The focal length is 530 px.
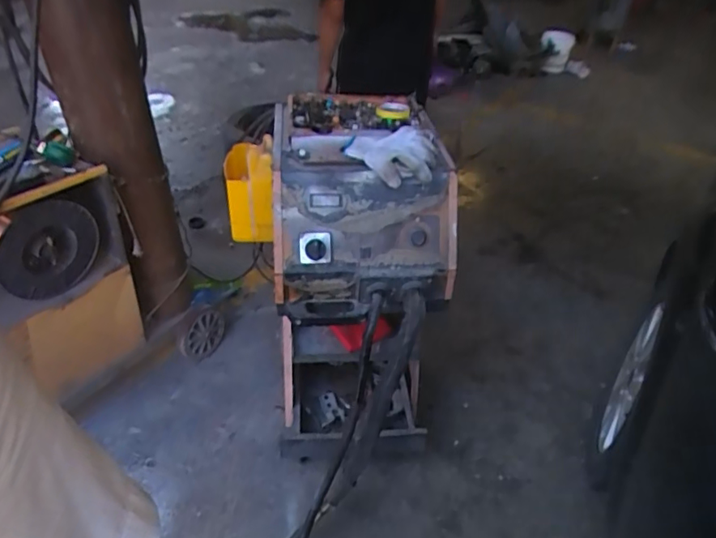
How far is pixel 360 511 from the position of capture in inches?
53.84

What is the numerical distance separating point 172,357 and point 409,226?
3.255ft

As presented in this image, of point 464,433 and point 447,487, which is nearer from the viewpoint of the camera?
point 447,487

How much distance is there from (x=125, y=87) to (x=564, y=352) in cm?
155.3

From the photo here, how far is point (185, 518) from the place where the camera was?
4.420ft

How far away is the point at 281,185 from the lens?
1020 mm

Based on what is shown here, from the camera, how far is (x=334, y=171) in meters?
1.038

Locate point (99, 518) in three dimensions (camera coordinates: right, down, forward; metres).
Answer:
(-0.134, 0.130, 0.275)

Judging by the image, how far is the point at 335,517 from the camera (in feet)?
4.417

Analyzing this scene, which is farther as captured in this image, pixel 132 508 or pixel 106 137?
pixel 106 137

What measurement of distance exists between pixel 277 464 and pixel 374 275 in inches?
28.31

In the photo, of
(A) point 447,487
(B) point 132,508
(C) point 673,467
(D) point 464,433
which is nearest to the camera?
(B) point 132,508

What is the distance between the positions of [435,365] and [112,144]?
1159mm

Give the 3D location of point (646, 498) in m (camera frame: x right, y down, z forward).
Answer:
(0.642, 0.510, 1.180)

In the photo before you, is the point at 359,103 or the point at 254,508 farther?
the point at 254,508

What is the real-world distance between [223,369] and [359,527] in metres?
0.634

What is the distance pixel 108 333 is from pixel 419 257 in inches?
35.91

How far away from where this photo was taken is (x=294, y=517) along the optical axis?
142.0 centimetres

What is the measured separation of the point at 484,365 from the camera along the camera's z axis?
174.4 cm

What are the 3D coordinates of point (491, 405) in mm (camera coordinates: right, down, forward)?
(406, 416, 1617)

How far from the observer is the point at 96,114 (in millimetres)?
1247

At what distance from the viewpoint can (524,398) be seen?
1.602 meters

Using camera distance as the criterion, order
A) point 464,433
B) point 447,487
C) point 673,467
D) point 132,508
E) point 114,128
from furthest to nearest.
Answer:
point 464,433
point 447,487
point 114,128
point 673,467
point 132,508
